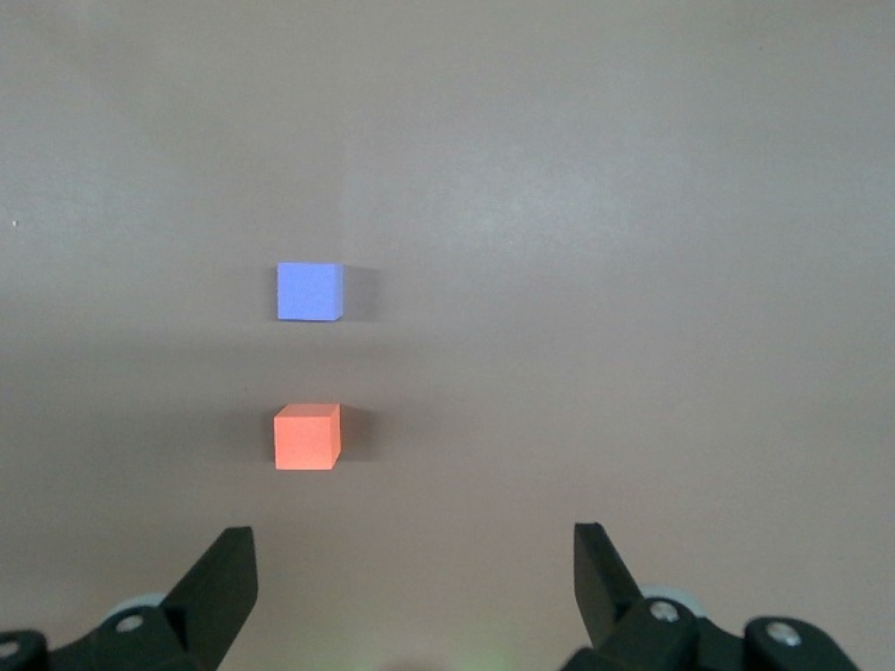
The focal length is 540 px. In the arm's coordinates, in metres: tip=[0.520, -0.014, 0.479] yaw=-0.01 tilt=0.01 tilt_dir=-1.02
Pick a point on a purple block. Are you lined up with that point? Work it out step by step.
Purple block: at (309, 291)
Where the gripper would land: (435, 336)
Error right in the picture ~ -0.133 m
Error up in the picture ~ 0.059 m
Picture right, in the arm's axes = (cos(yaw), sin(yaw)) = (cos(-0.01), sin(-0.01)) = (1.000, -0.010)
Picture up, in the arm's axes = (-sin(yaw), cos(yaw)) = (0.010, 1.000)
Move = error right * picture right + error up * picture up = -0.133 * (1.000, -0.010) + 0.059 * (0.010, 1.000) = (-0.132, 0.060) m
Target = tip + move = (0.520, -0.014) + (-0.132, 0.060) = (0.388, 0.046) m
Length of the move = sqrt((-0.132)**2 + 0.060**2) = 0.145 m
Lined up (within 0.02 m)? 0.145 >= 0.02, so no
